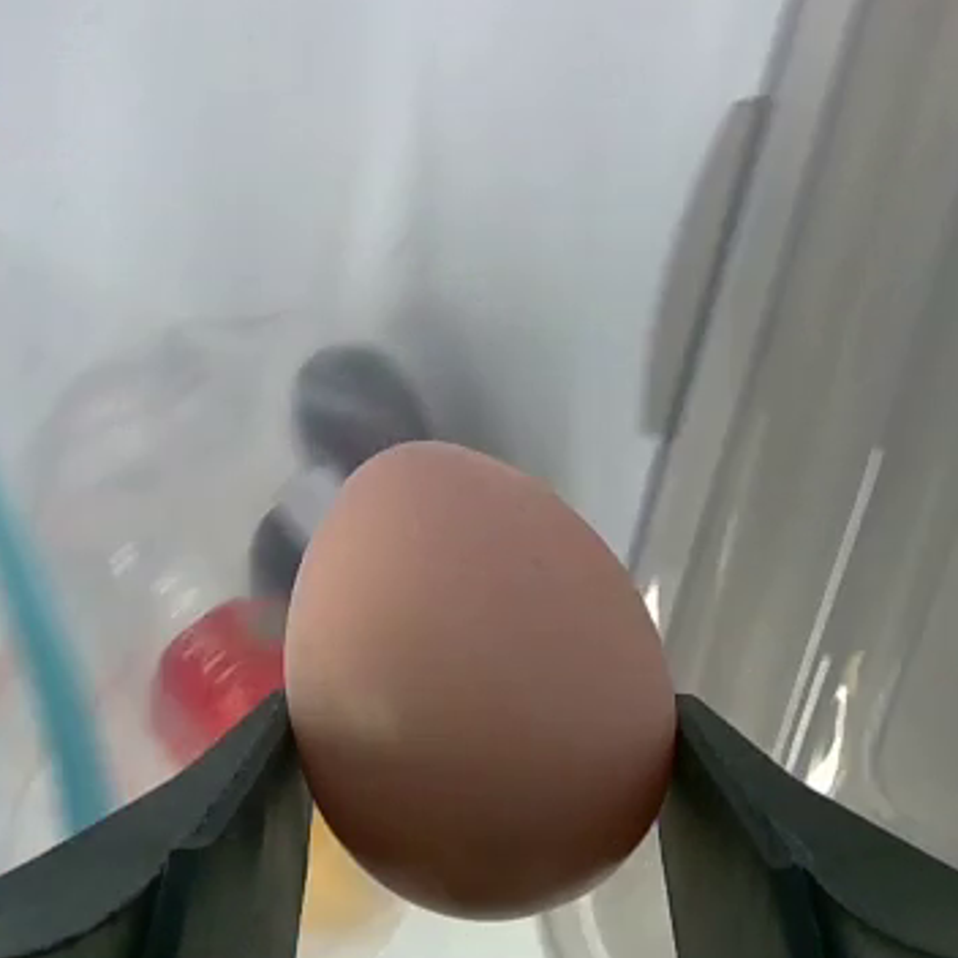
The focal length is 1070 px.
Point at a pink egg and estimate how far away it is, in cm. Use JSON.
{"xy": [477, 673], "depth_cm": 12.3}
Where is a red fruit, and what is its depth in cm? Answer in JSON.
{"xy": [219, 670], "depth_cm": 35.3}
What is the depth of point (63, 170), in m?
0.539
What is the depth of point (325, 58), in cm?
45.3
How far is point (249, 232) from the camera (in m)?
0.477
